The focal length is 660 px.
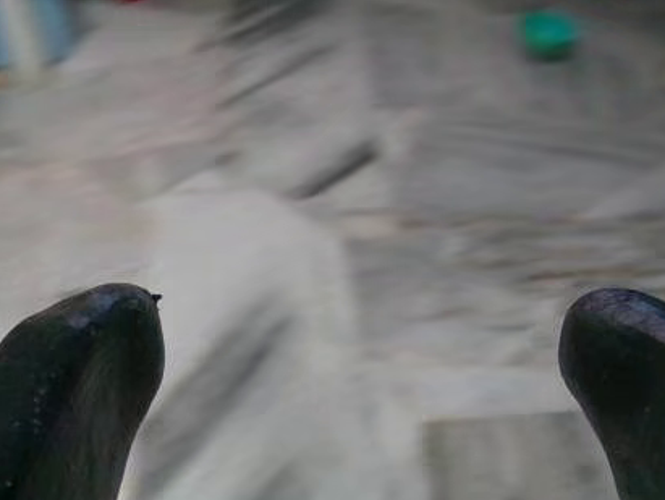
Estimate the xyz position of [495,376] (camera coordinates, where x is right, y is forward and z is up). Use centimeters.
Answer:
(23.0, 92.8, -17.9)

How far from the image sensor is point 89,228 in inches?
40.92

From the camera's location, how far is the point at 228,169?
116.0 cm

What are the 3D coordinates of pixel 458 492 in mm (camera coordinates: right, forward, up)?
(160, 825, -308)

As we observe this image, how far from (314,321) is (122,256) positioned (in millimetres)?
313

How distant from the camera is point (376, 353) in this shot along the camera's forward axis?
935mm

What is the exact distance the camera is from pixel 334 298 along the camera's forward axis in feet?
3.247

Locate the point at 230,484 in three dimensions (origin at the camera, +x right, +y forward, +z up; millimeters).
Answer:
(-126, 802, -290)

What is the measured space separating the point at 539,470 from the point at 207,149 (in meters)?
0.757

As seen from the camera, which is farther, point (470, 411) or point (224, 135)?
point (224, 135)

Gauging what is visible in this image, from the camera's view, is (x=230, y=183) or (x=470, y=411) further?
(x=230, y=183)

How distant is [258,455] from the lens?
32.64 inches

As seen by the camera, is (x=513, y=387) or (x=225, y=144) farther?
(x=225, y=144)

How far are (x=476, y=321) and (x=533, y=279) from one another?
0.133 meters

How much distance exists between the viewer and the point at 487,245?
42.78 inches

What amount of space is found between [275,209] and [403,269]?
236 mm

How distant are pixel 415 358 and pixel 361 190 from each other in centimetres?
34.1

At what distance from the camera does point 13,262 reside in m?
0.982

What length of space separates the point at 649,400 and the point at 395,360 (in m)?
0.862

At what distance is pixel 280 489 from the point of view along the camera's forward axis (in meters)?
0.805

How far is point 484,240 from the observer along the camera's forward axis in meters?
1.094
